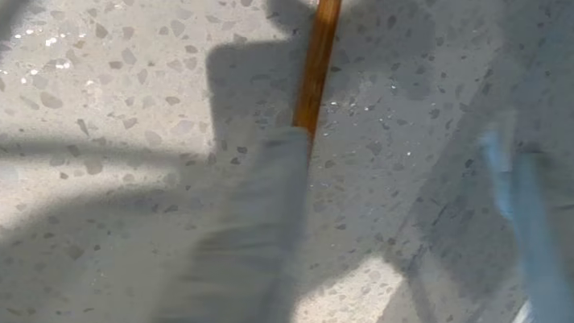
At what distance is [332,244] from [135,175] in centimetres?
6.8

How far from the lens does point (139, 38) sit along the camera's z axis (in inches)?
5.53

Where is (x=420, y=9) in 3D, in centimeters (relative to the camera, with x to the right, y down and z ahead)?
(3.9, -4.4, 14.8)

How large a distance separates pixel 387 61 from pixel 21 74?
9.7 centimetres

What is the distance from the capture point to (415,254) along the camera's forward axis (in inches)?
7.32

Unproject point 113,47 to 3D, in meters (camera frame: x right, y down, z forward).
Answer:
(-0.043, -0.029, 0.140)

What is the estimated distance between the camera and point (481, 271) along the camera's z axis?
0.160 metres

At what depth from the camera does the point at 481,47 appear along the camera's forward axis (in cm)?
15.5

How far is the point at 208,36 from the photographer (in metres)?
0.143

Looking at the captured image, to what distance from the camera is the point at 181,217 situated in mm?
166

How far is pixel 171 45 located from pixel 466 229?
0.354 feet

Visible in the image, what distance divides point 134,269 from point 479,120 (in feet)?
0.399

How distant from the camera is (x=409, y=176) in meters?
0.172

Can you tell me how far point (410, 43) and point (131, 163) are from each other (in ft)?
0.289

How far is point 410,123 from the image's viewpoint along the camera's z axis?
0.537 ft

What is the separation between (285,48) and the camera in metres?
0.147

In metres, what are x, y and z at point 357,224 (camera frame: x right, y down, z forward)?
(0.024, 0.022, 0.177)

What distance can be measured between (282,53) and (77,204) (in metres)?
0.073
